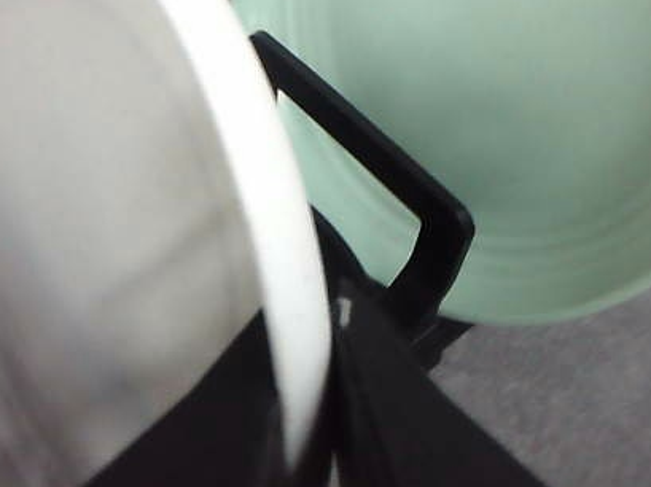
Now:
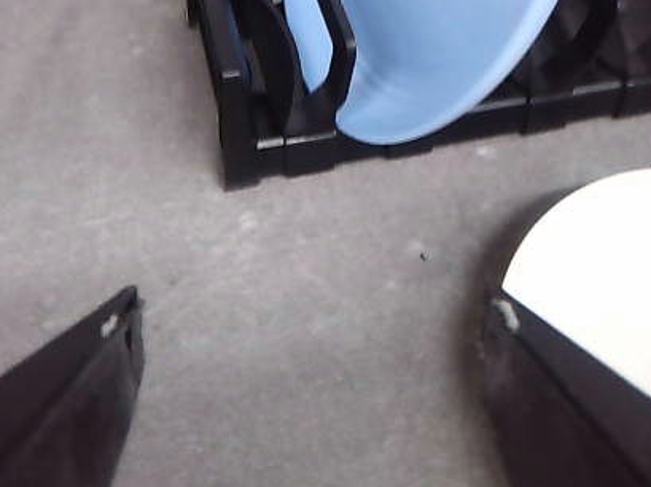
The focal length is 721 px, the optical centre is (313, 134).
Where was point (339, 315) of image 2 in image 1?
out of view
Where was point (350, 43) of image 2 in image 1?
out of view
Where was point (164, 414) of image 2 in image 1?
out of view
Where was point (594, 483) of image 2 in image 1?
on the gripper
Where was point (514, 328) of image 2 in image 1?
on the gripper
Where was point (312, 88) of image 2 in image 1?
out of view
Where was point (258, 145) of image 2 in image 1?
out of view
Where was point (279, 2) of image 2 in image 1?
out of view
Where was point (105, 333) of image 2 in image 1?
on the gripper
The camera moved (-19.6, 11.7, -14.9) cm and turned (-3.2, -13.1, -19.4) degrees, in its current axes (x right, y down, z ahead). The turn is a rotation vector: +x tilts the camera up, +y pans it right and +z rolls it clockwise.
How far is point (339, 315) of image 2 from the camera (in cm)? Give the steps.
Match in image 1: out of view, so can't triangulate
Depth ≈ 30.4 cm
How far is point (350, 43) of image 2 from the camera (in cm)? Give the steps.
Match in image 1: out of view, so can't triangulate
Depth ≈ 29.3 cm
